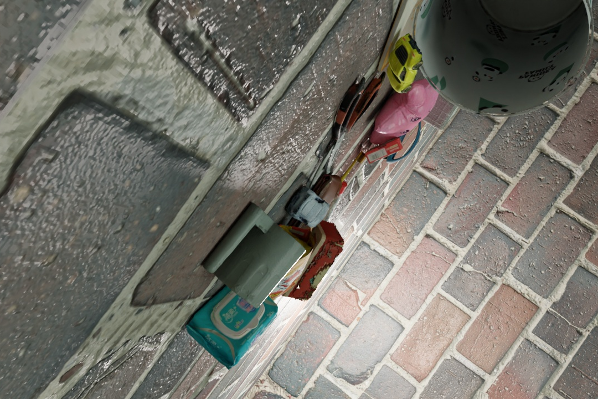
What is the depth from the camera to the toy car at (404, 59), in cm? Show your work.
Edges: (414, 40), (392, 88)
Physical size across the view ≈ 7.7 cm
Apparent size = √((414 - 392)² + (88 - 40)²) = 53 px
Focal length ≈ 510 px
Depth = focal length × physical size / apparent size = 510 × 7.7 / 53 = 74.1 cm
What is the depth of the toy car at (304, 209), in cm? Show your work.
Edges: (293, 194), (323, 219)
Physical size across the view ≈ 6.7 cm
Apparent size = √((323 - 293)² + (219 - 194)²) = 39 px
Depth = focal length × physical size / apparent size = 510 × 6.7 / 39 = 87.6 cm
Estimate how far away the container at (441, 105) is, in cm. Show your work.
Edges: (416, 76), (453, 114)
Physical size across the view ≈ 11.3 cm
Apparent size = √((453 - 416)² + (114 - 76)²) = 53 px
Depth = focal length × physical size / apparent size = 510 × 11.3 / 53 = 108.7 cm
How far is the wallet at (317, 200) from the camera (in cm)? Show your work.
Edges: (331, 174), (304, 225)
Physical size across the view ≈ 10.9 cm
Apparent size = √((331 - 304)² + (225 - 174)²) = 58 px
Depth = focal length × physical size / apparent size = 510 × 10.9 / 58 = 95.8 cm
